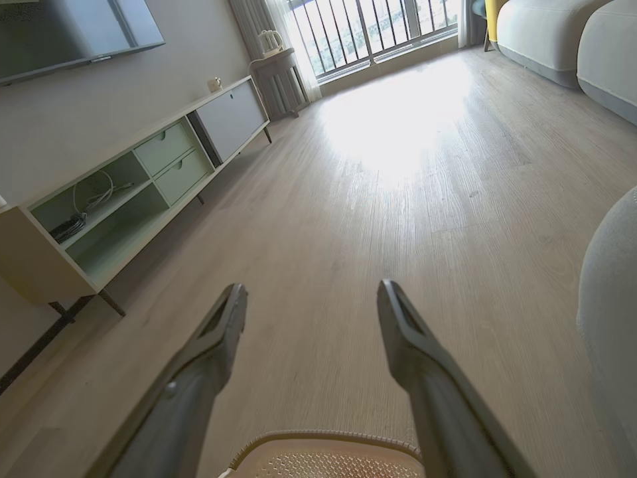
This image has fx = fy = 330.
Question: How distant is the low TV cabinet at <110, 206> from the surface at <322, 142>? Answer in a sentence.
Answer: It's about 132.3 cm.

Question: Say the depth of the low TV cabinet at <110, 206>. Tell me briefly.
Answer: 128.1 cm from the camera.

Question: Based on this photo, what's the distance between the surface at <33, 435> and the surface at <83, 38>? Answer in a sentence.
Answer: They're about 175.1 cm apart.

